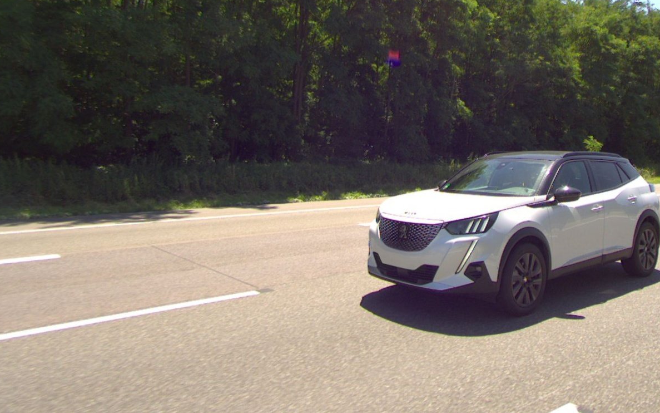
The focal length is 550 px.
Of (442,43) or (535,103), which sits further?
(535,103)

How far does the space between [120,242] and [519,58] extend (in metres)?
29.8

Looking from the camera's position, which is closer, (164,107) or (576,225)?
(576,225)

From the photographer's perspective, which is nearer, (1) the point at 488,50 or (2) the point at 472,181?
(2) the point at 472,181

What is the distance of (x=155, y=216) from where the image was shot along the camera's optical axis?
14.0 m

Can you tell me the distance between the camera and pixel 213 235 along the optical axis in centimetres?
1042

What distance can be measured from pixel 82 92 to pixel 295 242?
52.6 feet

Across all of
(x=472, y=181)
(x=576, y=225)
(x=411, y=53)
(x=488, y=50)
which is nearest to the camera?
(x=576, y=225)

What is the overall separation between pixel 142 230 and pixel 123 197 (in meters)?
6.92

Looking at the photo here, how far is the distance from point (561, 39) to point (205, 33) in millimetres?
22179

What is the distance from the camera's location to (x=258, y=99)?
2649 cm

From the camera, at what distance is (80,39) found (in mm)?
17995

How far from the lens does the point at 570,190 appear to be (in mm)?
5672

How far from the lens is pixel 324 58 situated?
24.5 meters

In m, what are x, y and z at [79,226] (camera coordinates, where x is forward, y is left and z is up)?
(12.18, 5.20, -0.37)

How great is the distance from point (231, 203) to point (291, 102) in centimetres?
1192

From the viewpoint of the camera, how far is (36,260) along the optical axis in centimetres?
826

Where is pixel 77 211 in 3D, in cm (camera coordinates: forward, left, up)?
(1478, 641, -8)

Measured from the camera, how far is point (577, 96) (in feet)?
118

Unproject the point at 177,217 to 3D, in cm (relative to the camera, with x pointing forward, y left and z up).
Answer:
(1341, 354, -24)

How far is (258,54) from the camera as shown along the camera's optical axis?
2195 cm

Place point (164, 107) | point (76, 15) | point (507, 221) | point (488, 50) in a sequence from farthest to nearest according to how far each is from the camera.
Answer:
point (488, 50) > point (164, 107) > point (76, 15) > point (507, 221)

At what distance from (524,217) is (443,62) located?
26.0 metres
